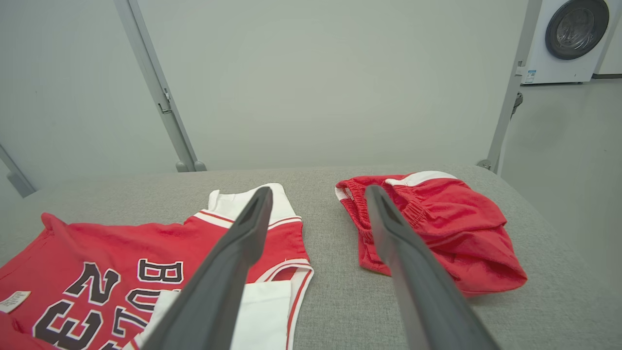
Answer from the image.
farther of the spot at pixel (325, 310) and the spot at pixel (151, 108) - The spot at pixel (151, 108).
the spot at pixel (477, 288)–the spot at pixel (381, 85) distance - 20.3 inches.
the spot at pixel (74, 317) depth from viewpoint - 9.3 inches.
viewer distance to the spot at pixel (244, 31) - 23.3 inches.
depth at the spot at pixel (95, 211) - 16.2 inches.
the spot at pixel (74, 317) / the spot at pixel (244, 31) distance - 24.5 inches.
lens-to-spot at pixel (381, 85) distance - 23.6 inches.
